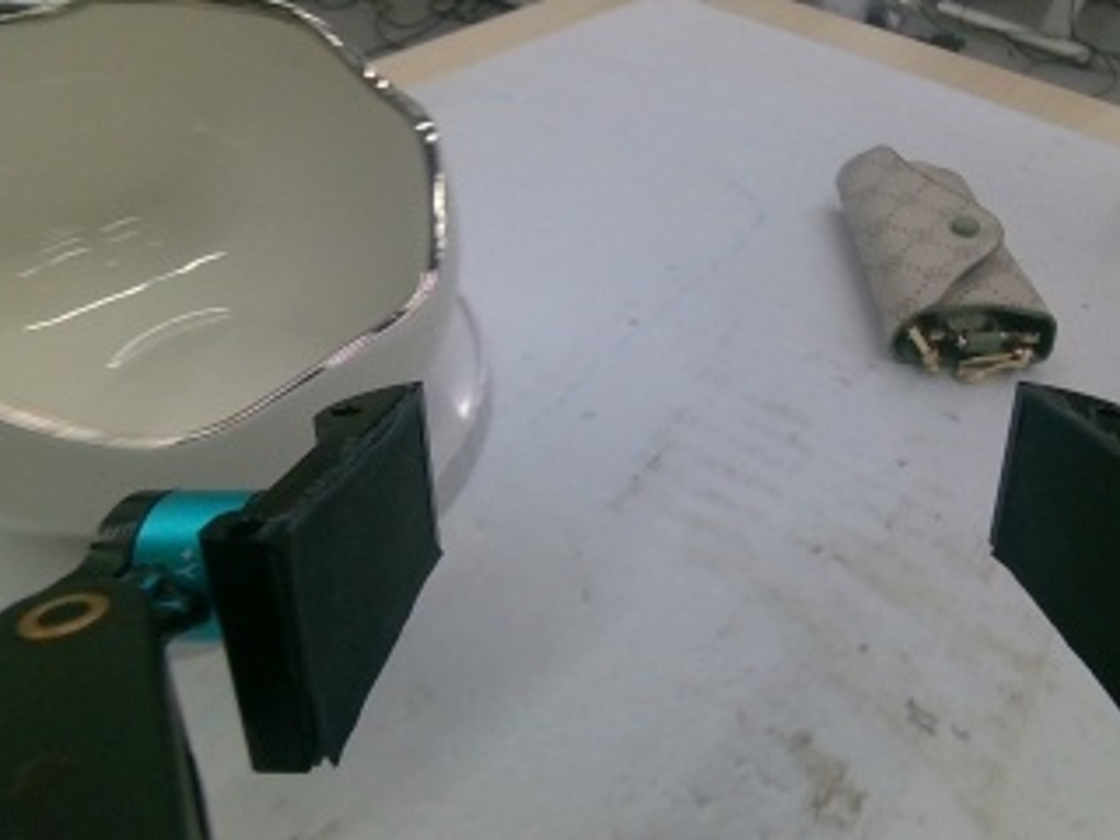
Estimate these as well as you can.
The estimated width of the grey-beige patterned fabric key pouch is 5.6 cm.
